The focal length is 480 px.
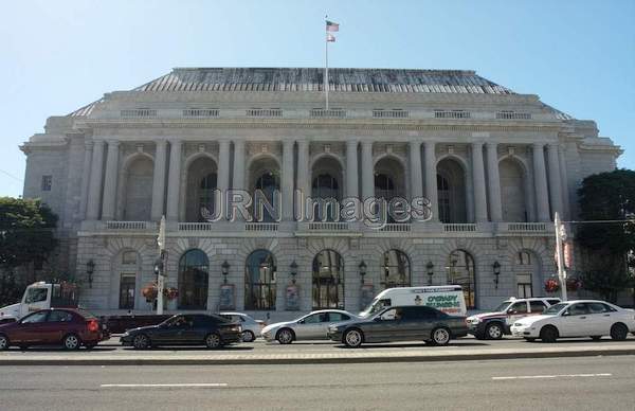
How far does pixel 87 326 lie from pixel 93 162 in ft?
93.8

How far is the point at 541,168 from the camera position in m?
45.5

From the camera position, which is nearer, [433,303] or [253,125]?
[433,303]

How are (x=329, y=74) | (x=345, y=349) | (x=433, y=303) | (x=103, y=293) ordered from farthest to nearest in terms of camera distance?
1. (x=329, y=74)
2. (x=103, y=293)
3. (x=433, y=303)
4. (x=345, y=349)

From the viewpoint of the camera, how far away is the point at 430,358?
47.3ft

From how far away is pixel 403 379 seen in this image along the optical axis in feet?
36.3

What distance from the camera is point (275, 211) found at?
149 feet

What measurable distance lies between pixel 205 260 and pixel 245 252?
11.7 feet

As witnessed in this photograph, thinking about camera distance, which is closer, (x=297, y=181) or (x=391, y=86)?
(x=297, y=181)

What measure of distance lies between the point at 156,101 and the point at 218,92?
6.52 m

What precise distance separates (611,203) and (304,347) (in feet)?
121

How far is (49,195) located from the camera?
163ft

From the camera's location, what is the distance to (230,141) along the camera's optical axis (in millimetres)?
45344

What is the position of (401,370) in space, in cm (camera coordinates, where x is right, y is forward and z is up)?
(218, 1254, -426)

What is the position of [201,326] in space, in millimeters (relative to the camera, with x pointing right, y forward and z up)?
(-5009, 20938, -5238)

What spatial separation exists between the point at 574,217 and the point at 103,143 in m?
45.9

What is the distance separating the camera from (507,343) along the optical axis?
66.9 feet

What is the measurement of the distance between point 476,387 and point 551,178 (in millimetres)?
40713

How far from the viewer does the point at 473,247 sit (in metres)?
43.2

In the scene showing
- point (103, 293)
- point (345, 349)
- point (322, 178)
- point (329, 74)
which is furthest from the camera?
point (329, 74)

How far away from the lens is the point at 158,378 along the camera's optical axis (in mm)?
11500

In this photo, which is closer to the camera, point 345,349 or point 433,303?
point 345,349

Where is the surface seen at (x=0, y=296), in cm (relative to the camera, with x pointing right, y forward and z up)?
(-2701, 4128, -771)
